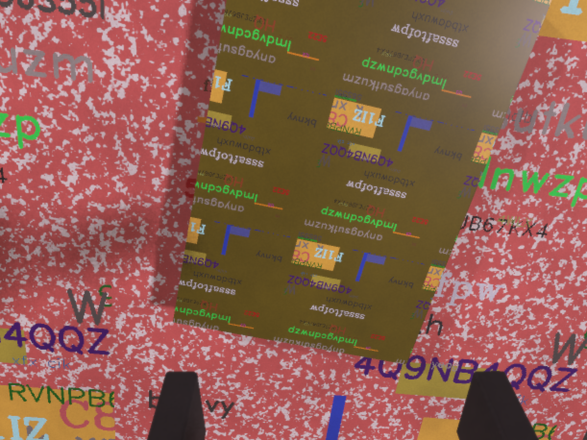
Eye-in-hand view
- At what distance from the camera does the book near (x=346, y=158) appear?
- 19.9 centimetres
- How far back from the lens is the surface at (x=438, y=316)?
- 25.5 centimetres
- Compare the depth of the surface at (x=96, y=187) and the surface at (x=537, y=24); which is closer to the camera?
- the surface at (x=537, y=24)
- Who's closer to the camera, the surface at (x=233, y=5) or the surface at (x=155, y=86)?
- the surface at (x=233, y=5)
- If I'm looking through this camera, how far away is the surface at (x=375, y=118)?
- 19.3 centimetres
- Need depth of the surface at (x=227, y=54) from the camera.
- 18.1 centimetres
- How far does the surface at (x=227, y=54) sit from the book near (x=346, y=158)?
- 6.4 centimetres
